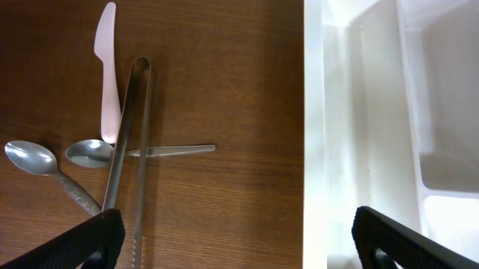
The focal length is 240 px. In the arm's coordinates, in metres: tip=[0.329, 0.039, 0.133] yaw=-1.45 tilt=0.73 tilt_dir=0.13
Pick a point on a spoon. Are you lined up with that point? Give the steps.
Spoon: at (32, 158)
Going straight down, the gripper lands at: (239, 210)
Offset right in the image ≈ -0.195 m
Offset up in the image ≈ 0.045 m
Image right, in the arm's axes = (cos(yaw), sin(yaw)) = (cos(-1.45), sin(-1.45)) = (0.121, -0.993)
Image up, in the arm's axes = (-sin(yaw), cos(yaw)) = (0.993, 0.121)
Move = offset right × image right + offset up × image up = -0.195 × (0.121, -0.993) + 0.045 × (0.993, 0.121) = (0.021, 0.199) m
New position = tip + move = (0.329, 0.039) + (0.021, 0.199) = (0.350, 0.238) m
Length of the move = √(0.021² + 0.199²) = 0.200 m
Lined up (within 0.02 m)? 0.200 ≥ 0.02, so no
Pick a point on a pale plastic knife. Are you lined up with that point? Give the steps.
Pale plastic knife: at (103, 37)
Going straight down, the gripper lands at: (239, 210)
Offset right in the image ≈ -0.159 m
Offset up in the image ≈ 0.187 m
Image right, in the arm's axes = (cos(yaw), sin(yaw)) = (cos(-1.45), sin(-1.45)) = (0.121, -0.993)
Image up, in the arm's axes = (-sin(yaw), cos(yaw)) = (0.993, 0.121)
Move = offset right × image right + offset up × image up = -0.159 × (0.121, -0.993) + 0.187 × (0.993, 0.121) = (0.166, 0.181) m
New position = tip + move = (0.329, 0.039) + (0.166, 0.181) = (0.495, 0.220) m
Length of the move = √(0.166² + 0.181²) = 0.246 m
Lined up (within 0.02 m)? 0.246 ≥ 0.02, so no
